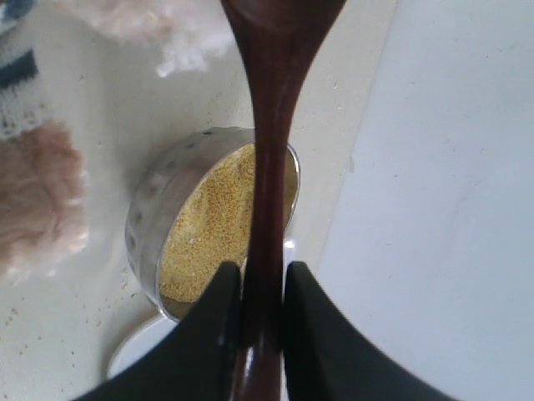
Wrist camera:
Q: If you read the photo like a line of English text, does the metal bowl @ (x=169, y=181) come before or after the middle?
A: Before.
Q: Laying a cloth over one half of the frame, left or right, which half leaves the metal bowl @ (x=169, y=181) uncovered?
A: Right.
